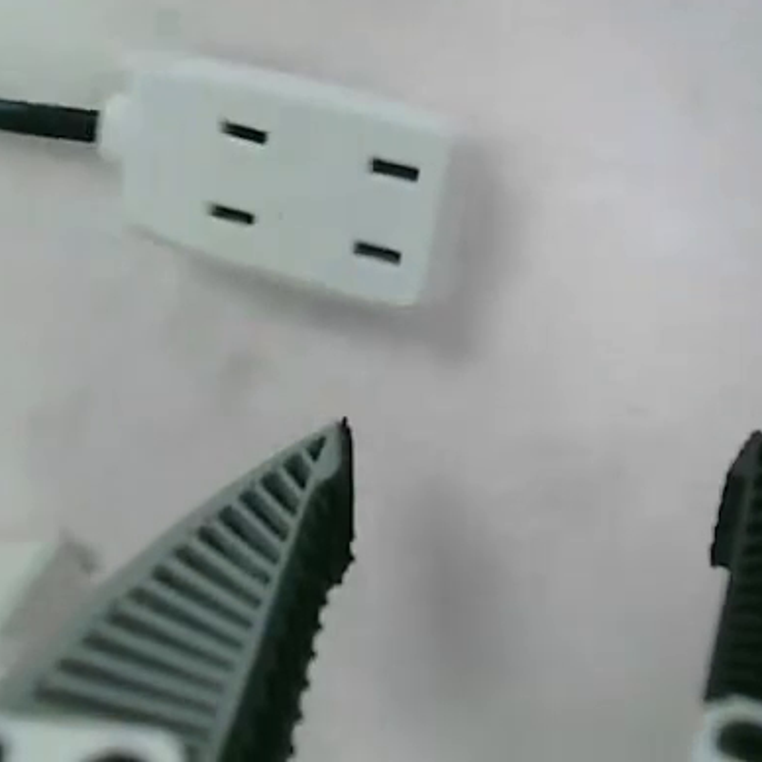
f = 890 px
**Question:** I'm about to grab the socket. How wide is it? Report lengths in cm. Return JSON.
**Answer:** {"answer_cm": 2.8}

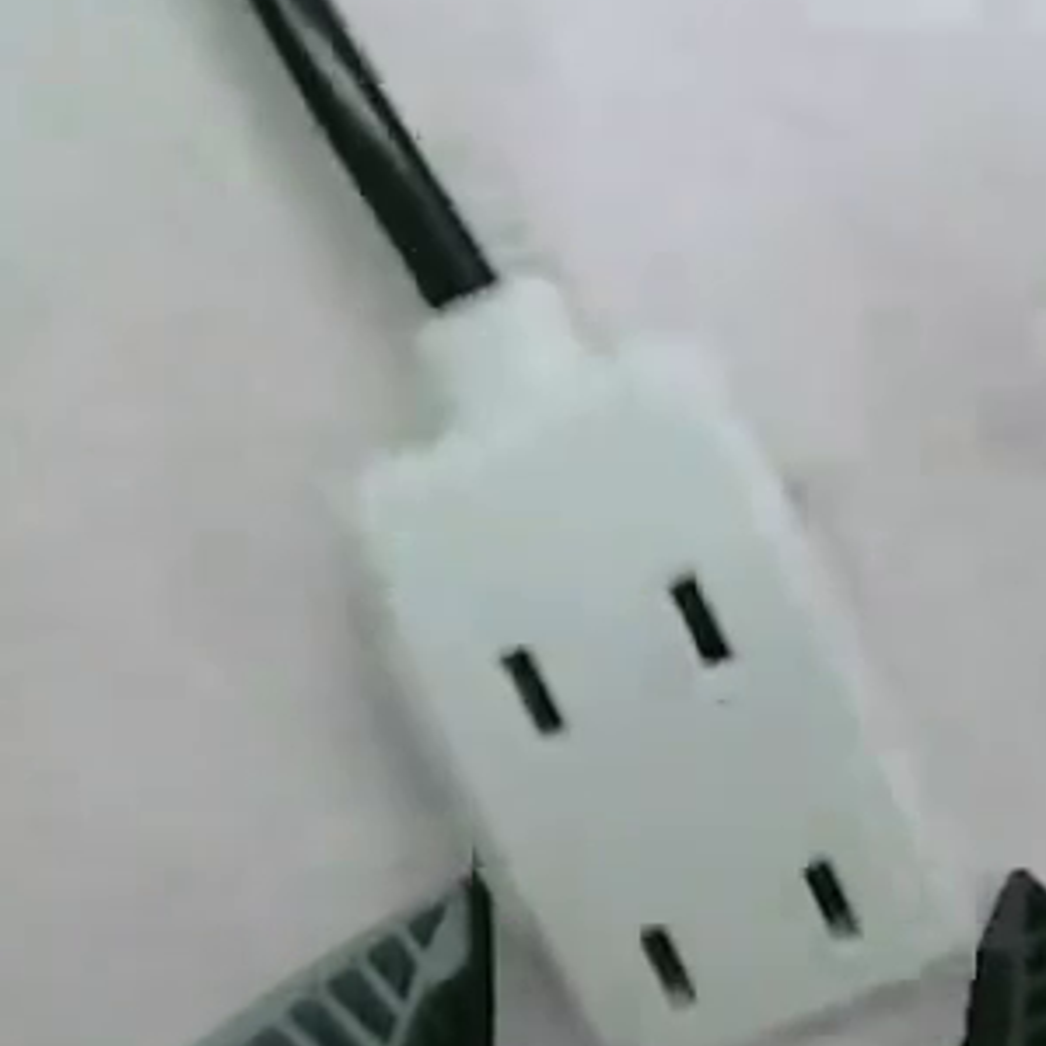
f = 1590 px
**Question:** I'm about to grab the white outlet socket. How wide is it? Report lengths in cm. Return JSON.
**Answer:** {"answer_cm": 3.1}

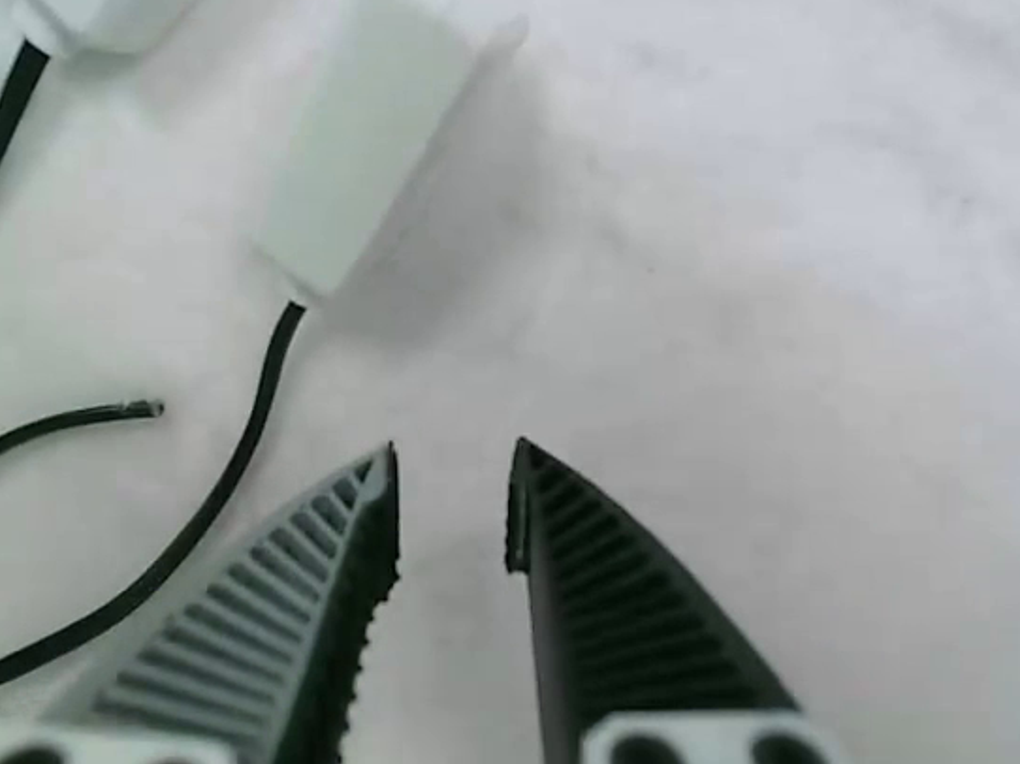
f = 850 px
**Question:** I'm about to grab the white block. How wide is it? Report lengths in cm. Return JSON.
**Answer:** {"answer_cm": 2.0}

